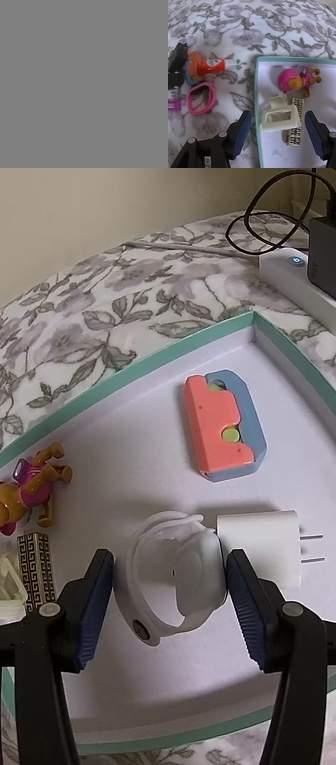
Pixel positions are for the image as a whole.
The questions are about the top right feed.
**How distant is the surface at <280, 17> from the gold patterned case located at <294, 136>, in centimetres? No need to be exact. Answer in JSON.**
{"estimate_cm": 28}

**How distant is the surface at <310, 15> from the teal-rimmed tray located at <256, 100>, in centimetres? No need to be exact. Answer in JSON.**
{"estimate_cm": 31}

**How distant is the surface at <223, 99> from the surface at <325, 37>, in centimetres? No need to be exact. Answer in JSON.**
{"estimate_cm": 29}

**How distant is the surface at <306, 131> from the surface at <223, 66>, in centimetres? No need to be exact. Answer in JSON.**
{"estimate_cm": 18}

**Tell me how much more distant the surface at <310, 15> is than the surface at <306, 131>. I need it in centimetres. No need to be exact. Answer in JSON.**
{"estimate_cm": 10}

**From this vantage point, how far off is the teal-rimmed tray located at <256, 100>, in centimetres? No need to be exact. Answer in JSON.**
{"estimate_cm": 17}

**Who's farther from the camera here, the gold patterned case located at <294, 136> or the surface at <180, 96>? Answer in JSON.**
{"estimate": "surface at <180, 96>"}

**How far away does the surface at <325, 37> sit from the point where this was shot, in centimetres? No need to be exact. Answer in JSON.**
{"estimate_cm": 24}

